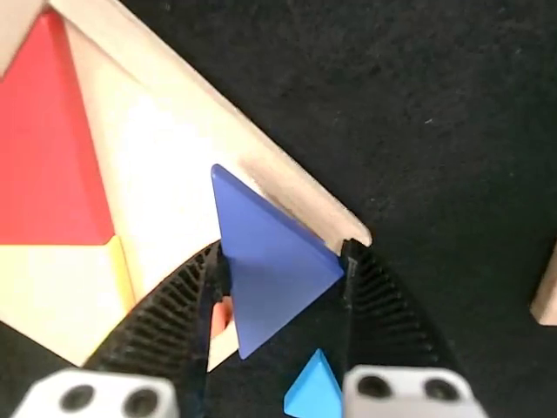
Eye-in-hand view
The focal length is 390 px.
Prompt: Which is the far one, pixel <13, 371> or the dark blue triangle near <270, 269>?
Response: pixel <13, 371>

Prompt: Which is the far one, pixel <381, 242> or pixel <321, 287>?
Response: pixel <381, 242>

Prompt: Which is the far one, pixel <432, 139> or pixel <446, 395>?
Response: pixel <432, 139>

Prompt: Can you measure pixel <13, 371> to pixel <446, 395>?
Response: 17.9 cm

